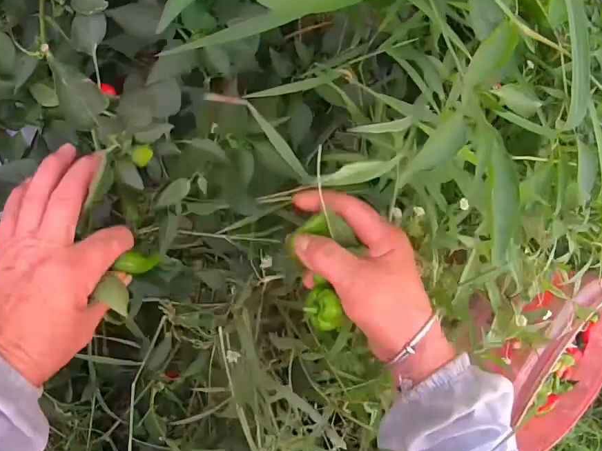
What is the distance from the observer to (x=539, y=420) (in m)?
0.620

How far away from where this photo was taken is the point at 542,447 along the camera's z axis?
585 mm

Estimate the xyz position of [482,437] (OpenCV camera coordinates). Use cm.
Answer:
(12.3, 13.0, 23.1)

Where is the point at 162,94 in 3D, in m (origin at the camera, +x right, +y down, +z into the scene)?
(-0.089, -0.090, 0.263)

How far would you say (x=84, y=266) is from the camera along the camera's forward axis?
22.7 centimetres

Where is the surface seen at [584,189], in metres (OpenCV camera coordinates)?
(0.214, -0.033, 0.265)

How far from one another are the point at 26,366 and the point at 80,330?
41 millimetres

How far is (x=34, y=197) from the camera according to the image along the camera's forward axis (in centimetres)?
22.5

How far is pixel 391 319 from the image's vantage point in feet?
0.854

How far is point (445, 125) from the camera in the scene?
0.541ft

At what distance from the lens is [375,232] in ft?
0.962

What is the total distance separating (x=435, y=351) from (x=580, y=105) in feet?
0.606

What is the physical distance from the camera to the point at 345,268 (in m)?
0.275

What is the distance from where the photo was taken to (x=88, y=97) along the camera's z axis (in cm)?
21.0
